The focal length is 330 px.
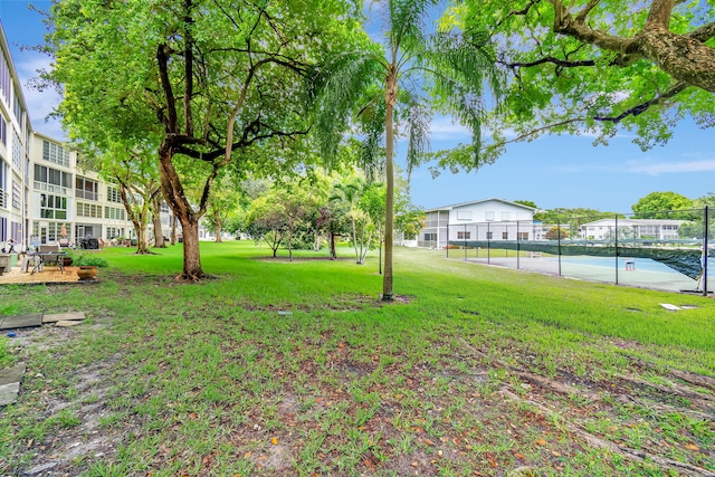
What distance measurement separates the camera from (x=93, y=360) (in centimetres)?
395

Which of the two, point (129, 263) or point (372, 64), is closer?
point (372, 64)

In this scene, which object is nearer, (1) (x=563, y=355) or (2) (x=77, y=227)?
(1) (x=563, y=355)

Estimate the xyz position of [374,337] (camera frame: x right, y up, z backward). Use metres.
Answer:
(0.26, -1.47, -4.91)

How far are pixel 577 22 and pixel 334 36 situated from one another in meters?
5.48

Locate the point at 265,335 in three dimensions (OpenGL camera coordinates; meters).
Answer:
(-1.39, -1.46, -4.99)

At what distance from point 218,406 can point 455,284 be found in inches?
331

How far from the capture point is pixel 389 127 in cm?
757

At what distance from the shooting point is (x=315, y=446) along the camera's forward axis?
7.90 ft

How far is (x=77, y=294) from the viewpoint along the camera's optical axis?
7.91 meters

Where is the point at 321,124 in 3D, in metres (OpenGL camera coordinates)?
(-0.73, 2.30, -6.69)

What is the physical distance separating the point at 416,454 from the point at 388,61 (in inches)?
292

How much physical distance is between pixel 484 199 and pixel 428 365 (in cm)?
3302

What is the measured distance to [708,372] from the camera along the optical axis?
3.76m

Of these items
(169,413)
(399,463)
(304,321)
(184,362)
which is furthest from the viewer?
(304,321)

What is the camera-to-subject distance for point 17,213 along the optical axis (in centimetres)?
1938

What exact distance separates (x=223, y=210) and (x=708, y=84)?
32056 millimetres

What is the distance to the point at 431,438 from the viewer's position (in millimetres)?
2531

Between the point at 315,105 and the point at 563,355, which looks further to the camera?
the point at 315,105

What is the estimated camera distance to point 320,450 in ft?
7.76

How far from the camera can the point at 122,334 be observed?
4.93 metres

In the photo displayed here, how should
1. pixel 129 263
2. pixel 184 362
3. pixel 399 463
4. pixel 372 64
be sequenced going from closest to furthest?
1. pixel 399 463
2. pixel 184 362
3. pixel 372 64
4. pixel 129 263

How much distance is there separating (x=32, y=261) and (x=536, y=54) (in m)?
17.9
